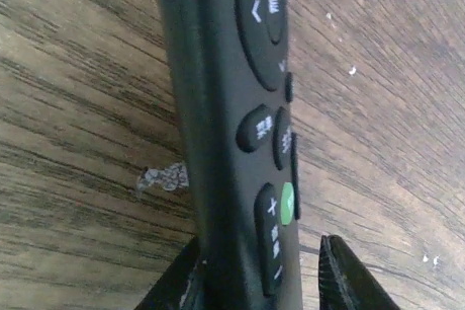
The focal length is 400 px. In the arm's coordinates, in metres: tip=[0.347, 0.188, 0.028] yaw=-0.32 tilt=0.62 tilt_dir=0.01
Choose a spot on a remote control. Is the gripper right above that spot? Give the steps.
Remote control: at (227, 77)
Going straight down, the gripper lands at: (282, 260)
Gap right in the picture: about -0.020 m
Gap up in the picture: about 0.048 m
Picture right, in the arm's axes = (cos(yaw), sin(yaw)) = (cos(-0.32), sin(-0.32)) = (0.949, -0.315)
Picture up, in the arm's axes = (-sin(yaw), cos(yaw)) = (0.315, 0.949)
Move = gap right * picture right + gap up * picture up = -0.020 * (0.949, -0.315) + 0.048 * (0.315, 0.949) = (-0.004, 0.052) m
Target = tip + move = (0.347, 0.188) + (-0.004, 0.052) = (0.343, 0.240) m
Length of the move = sqrt((-0.004)^2 + 0.052^2) = 0.052 m
Lined up (within 0.02 m)? 0.052 >= 0.02, so no
